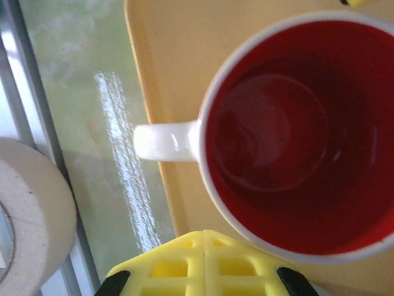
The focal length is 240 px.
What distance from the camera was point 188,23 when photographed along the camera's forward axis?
0.151 m

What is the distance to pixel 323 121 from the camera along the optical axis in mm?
136

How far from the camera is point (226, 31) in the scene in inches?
5.95

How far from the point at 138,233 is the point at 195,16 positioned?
0.151m

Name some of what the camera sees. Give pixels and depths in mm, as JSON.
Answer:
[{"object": "red-lined cup", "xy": [270, 141], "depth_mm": 145}]

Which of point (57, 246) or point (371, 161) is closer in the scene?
point (371, 161)

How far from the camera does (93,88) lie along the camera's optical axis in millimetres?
162

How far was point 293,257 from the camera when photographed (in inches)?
2.52

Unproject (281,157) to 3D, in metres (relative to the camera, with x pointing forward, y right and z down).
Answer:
(0.146, 0.050, 0.006)

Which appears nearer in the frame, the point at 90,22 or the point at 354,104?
the point at 354,104

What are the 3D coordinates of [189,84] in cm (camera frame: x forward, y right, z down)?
(15.5, -0.6, -4.1)

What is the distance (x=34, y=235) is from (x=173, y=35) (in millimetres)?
146

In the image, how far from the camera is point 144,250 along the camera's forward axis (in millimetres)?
172

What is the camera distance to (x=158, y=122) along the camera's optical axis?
0.508ft

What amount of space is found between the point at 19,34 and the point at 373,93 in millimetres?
210

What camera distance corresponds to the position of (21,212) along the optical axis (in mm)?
136

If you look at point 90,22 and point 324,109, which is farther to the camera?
point 90,22

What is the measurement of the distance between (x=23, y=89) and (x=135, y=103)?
80 millimetres
